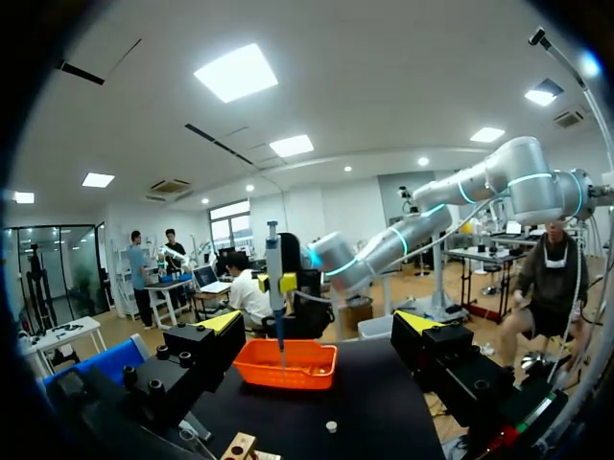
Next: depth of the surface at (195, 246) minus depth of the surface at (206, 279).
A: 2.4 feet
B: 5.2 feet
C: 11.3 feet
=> A
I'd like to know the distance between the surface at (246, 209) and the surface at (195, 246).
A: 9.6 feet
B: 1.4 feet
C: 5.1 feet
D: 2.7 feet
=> A
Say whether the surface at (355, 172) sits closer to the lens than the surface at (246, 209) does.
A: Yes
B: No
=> A
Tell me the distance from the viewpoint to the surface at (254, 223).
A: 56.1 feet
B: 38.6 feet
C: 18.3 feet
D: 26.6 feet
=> C
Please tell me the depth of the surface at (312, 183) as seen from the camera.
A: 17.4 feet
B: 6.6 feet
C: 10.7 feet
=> A
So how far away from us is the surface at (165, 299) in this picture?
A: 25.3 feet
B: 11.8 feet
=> B
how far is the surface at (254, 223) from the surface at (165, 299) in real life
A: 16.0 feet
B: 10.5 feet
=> B
